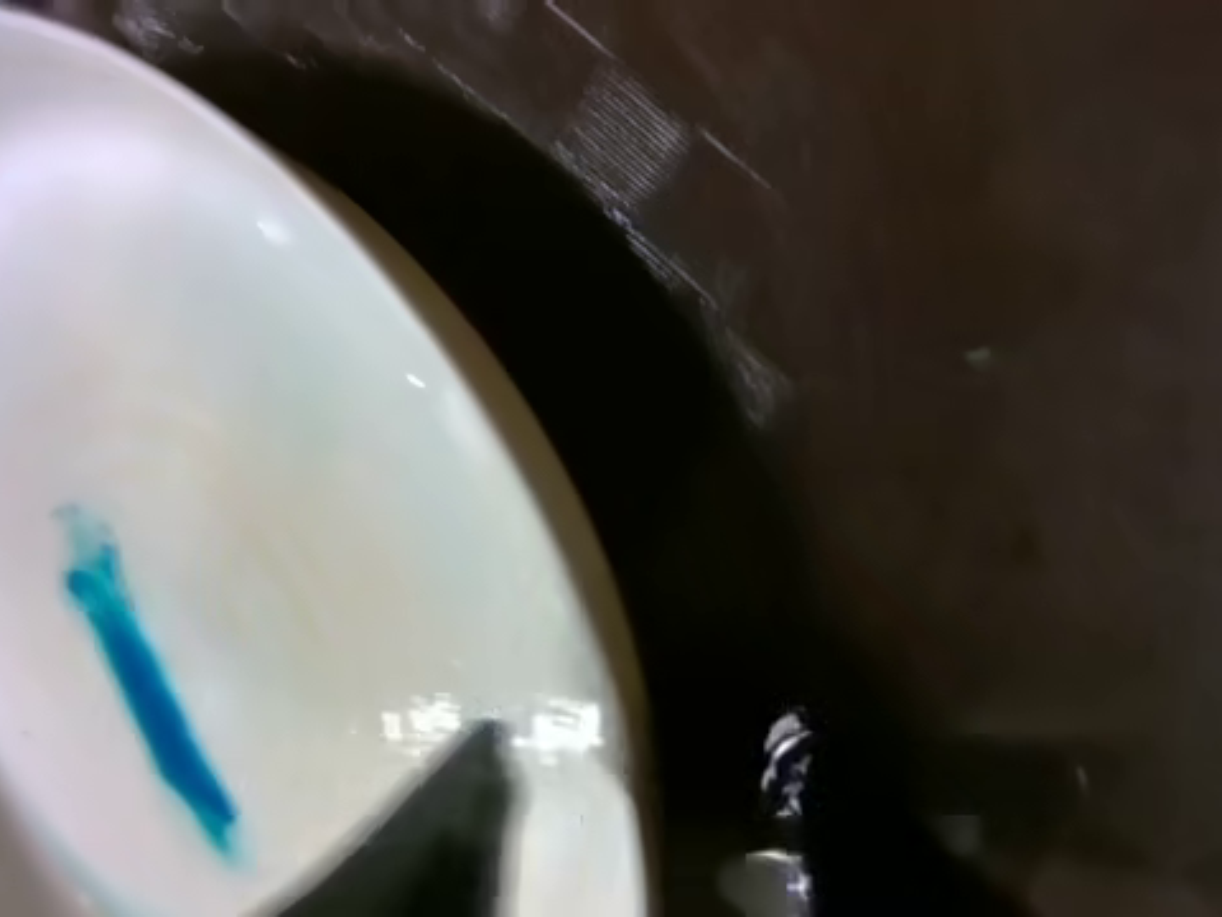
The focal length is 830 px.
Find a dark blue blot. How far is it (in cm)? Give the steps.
Pixel: (95, 584)
Opposite edges: (65, 506), (217, 846)
Size in pixels = √((217 − 65)² + (846 − 506)²) = 372 px
Actual size ≈ 6.6 cm
Distance from the camera = focal length × actual size / size in pixels = 830 × 6.6 / 372 = 14.7 cm
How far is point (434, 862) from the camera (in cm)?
6.3
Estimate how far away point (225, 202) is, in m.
0.103
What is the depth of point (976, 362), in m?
0.080
